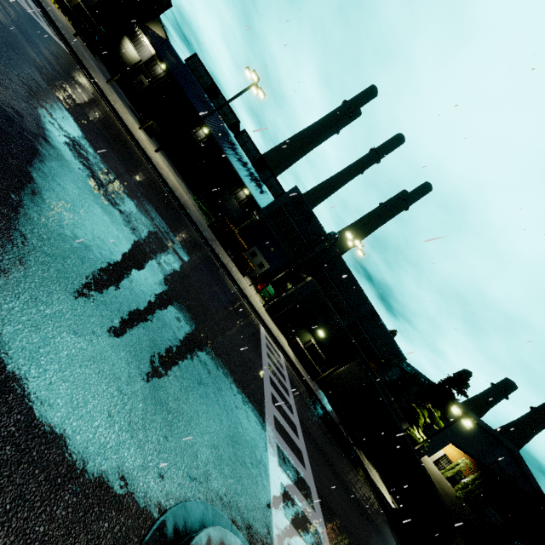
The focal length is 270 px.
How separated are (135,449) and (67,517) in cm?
111

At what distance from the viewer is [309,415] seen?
14828 mm

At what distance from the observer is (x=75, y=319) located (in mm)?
4012

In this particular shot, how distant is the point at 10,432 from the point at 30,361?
79cm

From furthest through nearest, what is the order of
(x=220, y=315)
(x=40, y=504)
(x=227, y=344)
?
(x=220, y=315), (x=227, y=344), (x=40, y=504)

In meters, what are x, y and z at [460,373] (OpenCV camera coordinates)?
(20.26, 10.89, 29.41)

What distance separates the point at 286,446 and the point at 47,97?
43.8ft

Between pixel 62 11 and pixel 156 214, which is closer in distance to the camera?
pixel 156 214

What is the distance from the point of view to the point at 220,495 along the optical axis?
4.52 meters

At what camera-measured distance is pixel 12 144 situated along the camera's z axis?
17.3ft

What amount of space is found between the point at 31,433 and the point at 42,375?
643 mm

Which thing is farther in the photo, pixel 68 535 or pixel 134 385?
pixel 134 385

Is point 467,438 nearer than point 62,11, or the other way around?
point 62,11

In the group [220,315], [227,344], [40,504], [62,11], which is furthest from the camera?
[62,11]

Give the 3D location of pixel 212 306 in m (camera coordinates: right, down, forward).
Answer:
(-2.38, 1.37, 10.81)

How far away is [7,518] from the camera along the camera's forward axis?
7.02ft

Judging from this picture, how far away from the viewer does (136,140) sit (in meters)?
17.5

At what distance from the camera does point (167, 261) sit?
930 cm

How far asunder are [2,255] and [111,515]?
3.38m

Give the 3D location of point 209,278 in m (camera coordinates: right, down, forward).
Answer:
(-3.10, 0.27, 13.33)

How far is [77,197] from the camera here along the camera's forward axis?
6.36m

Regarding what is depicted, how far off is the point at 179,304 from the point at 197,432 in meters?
3.78

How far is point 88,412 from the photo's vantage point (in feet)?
10.8
